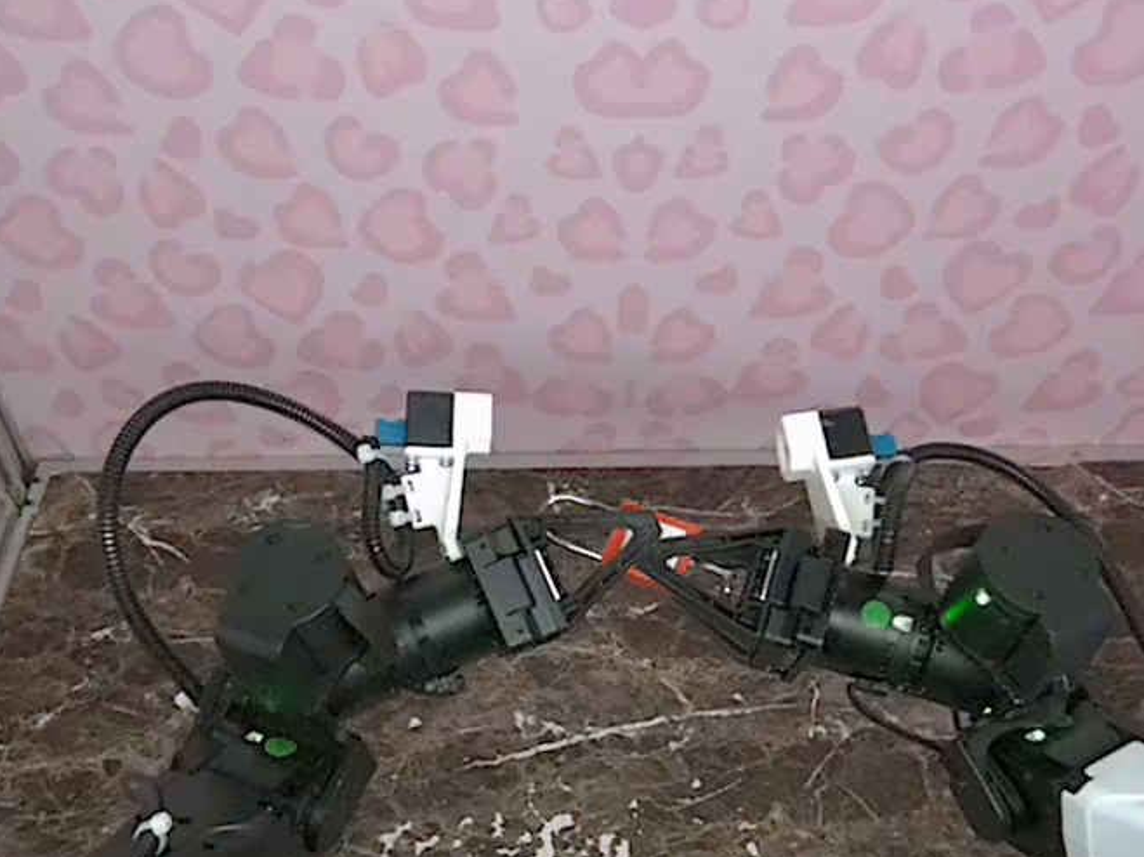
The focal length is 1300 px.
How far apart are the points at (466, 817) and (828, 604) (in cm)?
43.8
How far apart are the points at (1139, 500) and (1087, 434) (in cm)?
9.6
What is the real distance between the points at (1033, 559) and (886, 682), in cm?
11.0
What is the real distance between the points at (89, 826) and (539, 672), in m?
0.370
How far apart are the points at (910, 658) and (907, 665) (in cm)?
0.4
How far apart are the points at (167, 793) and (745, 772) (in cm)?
53.9
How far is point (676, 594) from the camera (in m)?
0.684
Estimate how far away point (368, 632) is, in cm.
59.9
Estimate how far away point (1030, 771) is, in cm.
62.2
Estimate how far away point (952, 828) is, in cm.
98.6
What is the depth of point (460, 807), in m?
1.001
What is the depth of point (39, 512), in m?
1.210
